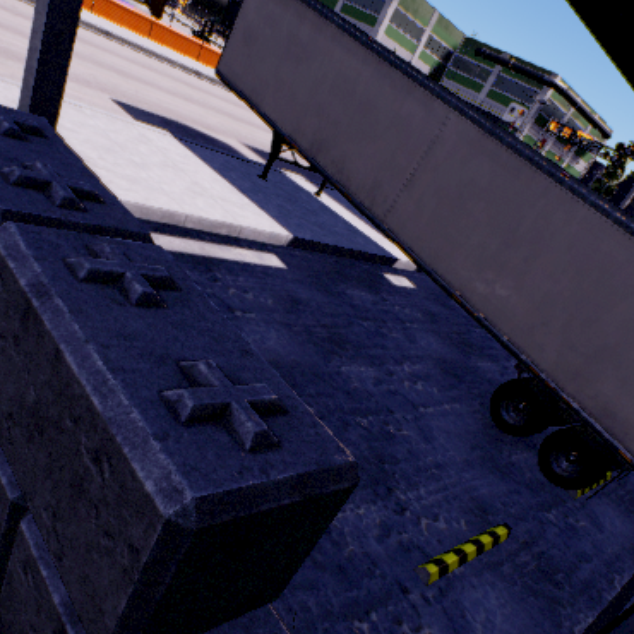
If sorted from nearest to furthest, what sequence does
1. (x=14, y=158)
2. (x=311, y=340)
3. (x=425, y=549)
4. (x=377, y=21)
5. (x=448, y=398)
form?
(x=14, y=158), (x=425, y=549), (x=311, y=340), (x=448, y=398), (x=377, y=21)

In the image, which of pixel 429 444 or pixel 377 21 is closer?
pixel 429 444

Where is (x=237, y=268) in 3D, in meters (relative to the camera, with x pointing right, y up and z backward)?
(-1.50, 0.84, -10.44)

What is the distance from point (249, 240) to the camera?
11.9m

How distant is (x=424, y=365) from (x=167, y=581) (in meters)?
9.77

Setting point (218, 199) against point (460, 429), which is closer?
point (460, 429)

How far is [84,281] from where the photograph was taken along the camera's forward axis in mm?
2572

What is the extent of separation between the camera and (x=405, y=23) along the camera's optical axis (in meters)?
77.8

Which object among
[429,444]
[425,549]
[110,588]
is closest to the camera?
[110,588]

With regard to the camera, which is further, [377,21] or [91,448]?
[377,21]

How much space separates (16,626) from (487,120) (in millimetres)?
10982

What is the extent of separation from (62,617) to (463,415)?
8.86 metres

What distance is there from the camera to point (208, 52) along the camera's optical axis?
35787mm

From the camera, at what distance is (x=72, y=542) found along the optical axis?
209 centimetres

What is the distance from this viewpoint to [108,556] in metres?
1.89

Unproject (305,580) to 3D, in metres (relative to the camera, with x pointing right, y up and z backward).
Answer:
(-0.11, -2.59, -5.05)

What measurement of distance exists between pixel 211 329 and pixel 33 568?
4.64 feet

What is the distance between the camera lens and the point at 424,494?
24.1ft

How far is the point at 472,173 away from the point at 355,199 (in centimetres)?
278

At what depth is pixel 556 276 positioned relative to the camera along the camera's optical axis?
992 centimetres

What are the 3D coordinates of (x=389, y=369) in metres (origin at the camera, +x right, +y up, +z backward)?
(1.34, -1.02, -10.17)

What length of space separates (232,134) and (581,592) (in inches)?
724

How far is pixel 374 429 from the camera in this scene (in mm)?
8108
